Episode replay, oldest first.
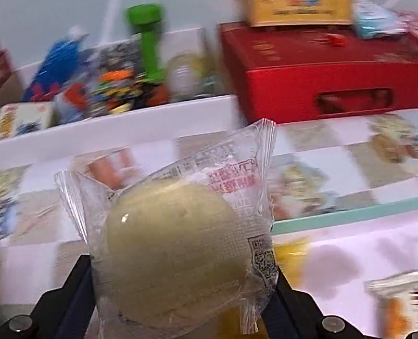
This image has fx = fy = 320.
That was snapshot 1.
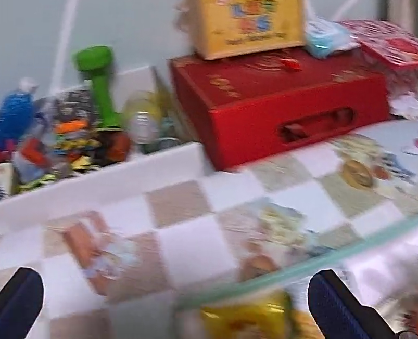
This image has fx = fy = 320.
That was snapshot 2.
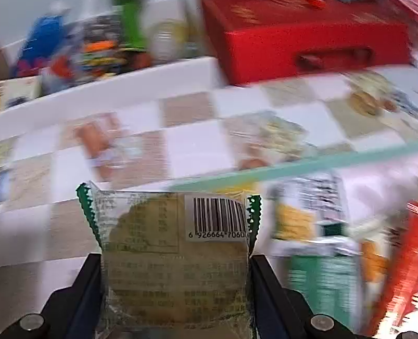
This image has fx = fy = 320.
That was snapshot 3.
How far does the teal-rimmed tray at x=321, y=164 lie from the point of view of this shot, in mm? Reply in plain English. I'd say 255 mm.
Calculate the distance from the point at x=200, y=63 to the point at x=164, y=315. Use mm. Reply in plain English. Estimated: 330 mm.
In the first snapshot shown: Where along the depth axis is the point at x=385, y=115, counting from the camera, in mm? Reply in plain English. About 378 mm from the camera.
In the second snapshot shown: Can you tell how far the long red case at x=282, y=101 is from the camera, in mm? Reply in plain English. Roughly 440 mm.
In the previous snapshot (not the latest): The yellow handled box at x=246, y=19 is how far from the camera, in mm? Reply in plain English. 508 mm or so.
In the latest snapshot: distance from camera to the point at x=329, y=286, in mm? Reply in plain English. It's roughly 175 mm from the lens.
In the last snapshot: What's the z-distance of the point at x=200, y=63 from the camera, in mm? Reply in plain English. 374 mm or so.
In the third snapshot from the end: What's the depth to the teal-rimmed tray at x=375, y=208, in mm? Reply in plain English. Depth: 237 mm.
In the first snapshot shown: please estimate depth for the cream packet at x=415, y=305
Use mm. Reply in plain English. The camera is 172 mm from the cream packet at x=415, y=305.
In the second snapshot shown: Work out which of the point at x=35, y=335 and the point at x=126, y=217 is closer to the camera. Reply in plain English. The point at x=35, y=335, it seems.
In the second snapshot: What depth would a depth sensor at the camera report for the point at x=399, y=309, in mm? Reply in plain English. Roughly 199 mm.
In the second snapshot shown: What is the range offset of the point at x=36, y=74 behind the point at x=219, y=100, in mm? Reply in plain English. Roughly 98 mm farther from the camera.
